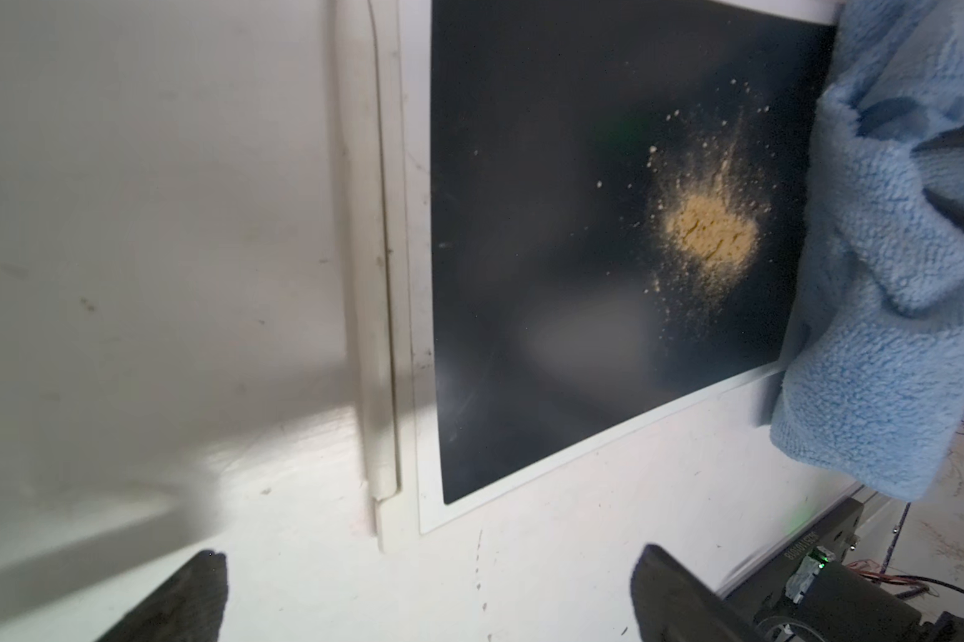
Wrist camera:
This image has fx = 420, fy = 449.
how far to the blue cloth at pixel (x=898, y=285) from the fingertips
21.1 centimeters.
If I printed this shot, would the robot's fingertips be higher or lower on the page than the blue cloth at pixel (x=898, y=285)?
Lower.
